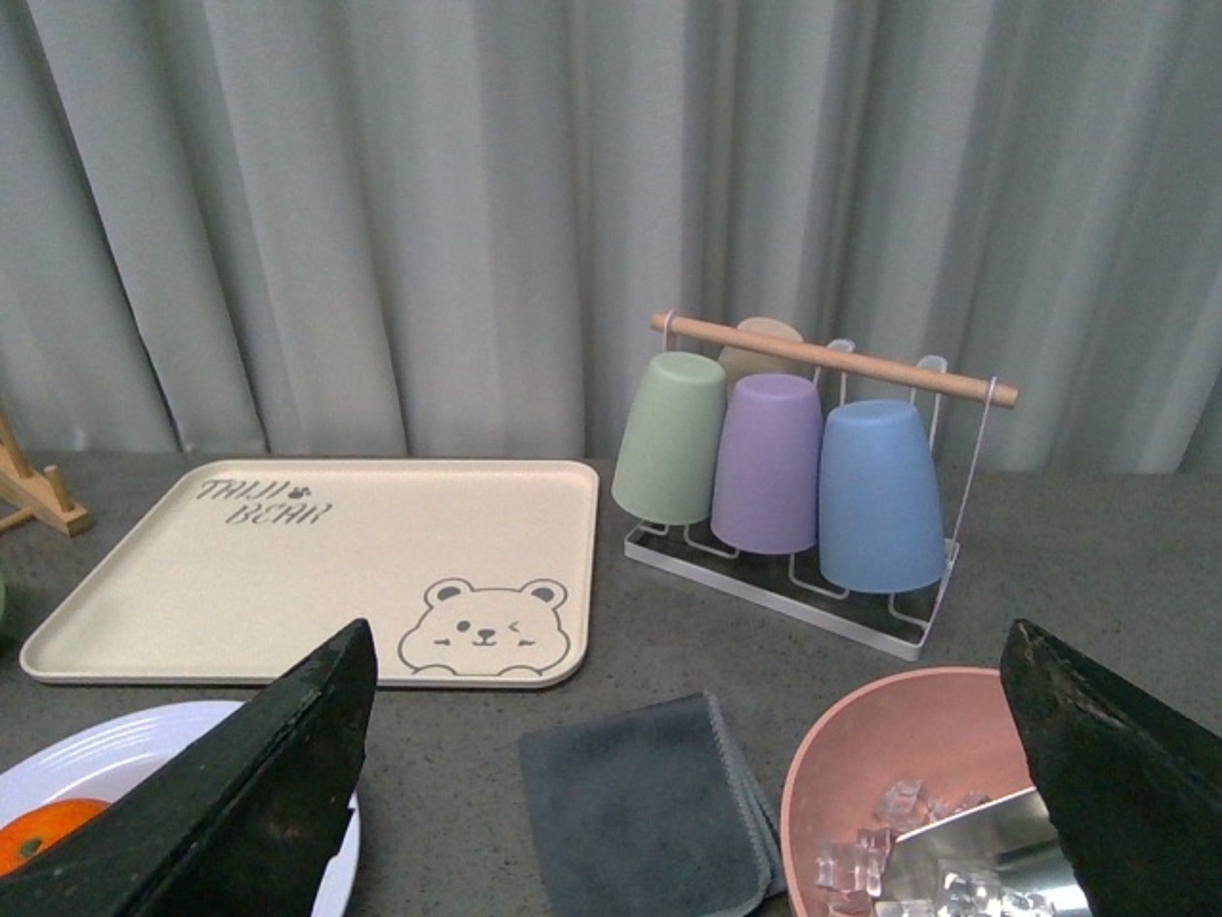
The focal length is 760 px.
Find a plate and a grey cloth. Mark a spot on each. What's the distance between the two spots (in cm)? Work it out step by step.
Plate: at (100, 763), depth ≈ 41.4 cm
Grey cloth: at (652, 812), depth ≈ 39.8 cm
Difference in the image plane ≈ 30.3 cm
Depth difference = 41.4 - 39.8 = 1.6 cm
Total distance = √(difference in the image plane² + depth difference²) = √(30.3² + 1.6²) = 30.3 cm
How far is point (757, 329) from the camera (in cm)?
60.3
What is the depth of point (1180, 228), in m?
0.62
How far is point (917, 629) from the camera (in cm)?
51.7
